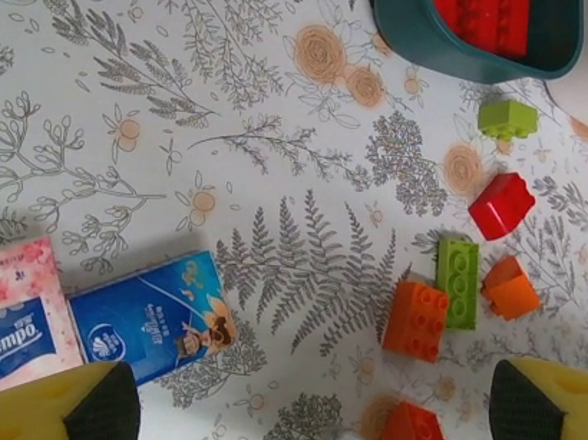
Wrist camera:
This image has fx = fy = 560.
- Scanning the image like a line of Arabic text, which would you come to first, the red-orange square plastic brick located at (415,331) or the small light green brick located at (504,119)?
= the small light green brick
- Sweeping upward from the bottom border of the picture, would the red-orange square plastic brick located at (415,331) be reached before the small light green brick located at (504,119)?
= yes
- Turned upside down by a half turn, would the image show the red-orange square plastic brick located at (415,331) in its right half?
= no
